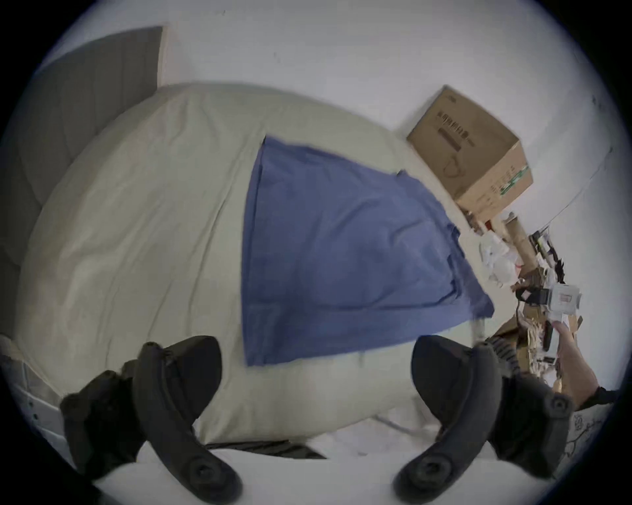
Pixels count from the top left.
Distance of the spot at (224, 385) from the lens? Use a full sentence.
From the viewpoint of this photo, the spot at (224, 385) is 5.9 inches away.

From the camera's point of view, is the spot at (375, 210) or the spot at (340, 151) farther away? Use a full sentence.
Measured from the camera, the farther of the spot at (340, 151) and the spot at (375, 210) is the spot at (340, 151).

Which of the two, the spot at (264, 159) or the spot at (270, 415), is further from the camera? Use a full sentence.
Of the spot at (264, 159) and the spot at (270, 415), the one sitting further away is the spot at (264, 159).

